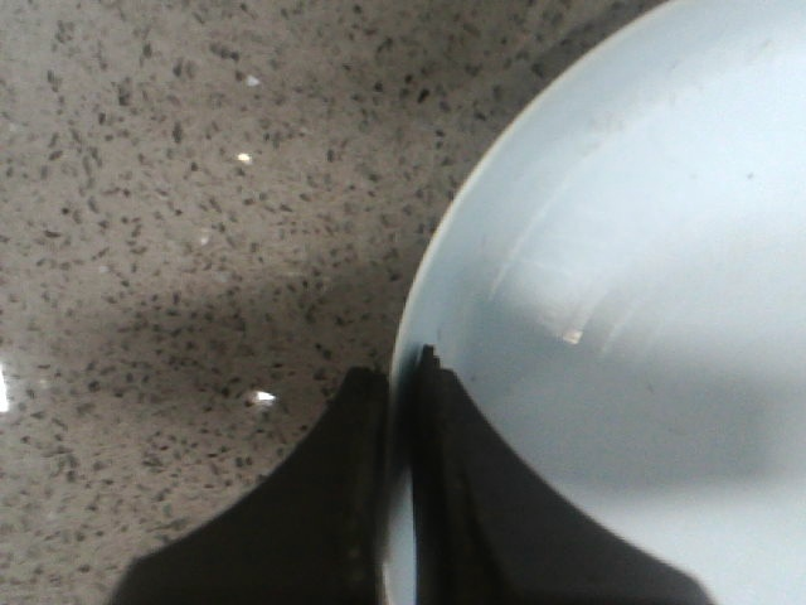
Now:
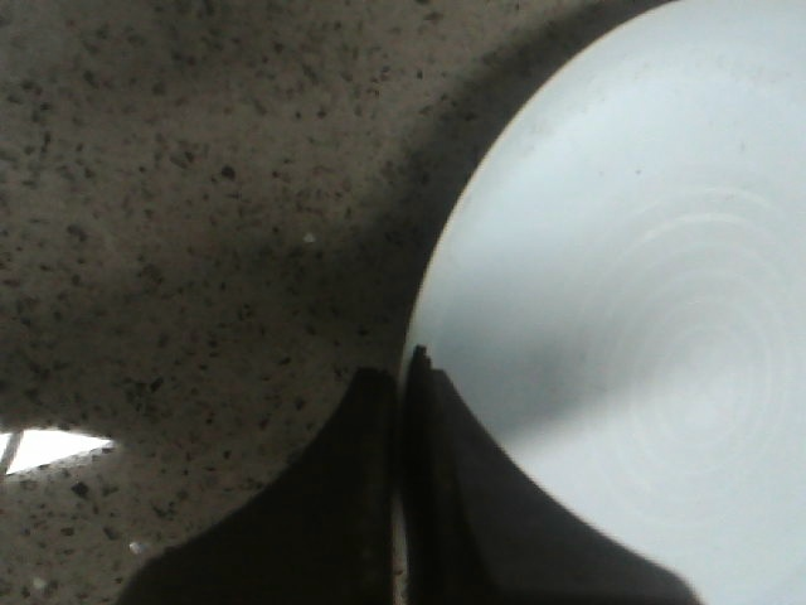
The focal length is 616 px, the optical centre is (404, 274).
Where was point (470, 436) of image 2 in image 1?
on the gripper
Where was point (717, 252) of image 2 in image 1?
out of view
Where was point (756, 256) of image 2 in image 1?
out of view
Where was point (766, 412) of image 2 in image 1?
out of view
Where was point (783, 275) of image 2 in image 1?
out of view
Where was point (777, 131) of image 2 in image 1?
out of view
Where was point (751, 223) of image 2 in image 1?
out of view
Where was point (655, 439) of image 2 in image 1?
out of view
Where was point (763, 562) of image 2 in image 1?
out of view
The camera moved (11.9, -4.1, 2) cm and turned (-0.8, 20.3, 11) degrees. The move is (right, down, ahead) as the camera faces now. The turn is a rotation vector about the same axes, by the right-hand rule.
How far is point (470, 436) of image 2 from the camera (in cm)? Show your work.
Same point in image 1: it moves with the camera, so can't triangulate
Depth by eye ≈ 9.3 cm
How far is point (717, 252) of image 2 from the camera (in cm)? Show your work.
Same point in image 1: out of view, so can't triangulate
Depth by eye ≈ 16.6 cm
